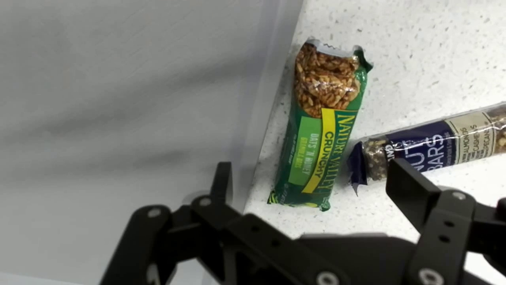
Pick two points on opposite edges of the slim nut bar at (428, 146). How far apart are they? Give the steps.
Physical size ≈ 3.3 cm
Opposite edges: (422, 123), (434, 169)
Size in pixels = √((434 - 422)² + (169 - 123)²) = 48 px
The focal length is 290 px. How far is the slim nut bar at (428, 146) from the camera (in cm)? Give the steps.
Distance = focal length · physical size / size in pixels = 290 · 3.3 / 48 = 19.9 cm
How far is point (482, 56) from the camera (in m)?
0.18
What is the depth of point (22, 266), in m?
0.29
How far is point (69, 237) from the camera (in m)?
0.27
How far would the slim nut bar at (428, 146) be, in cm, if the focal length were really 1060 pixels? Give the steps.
Distance = focal length · physical size / size in pixels = 1060 · 3.3 / 48 = 72.9 cm
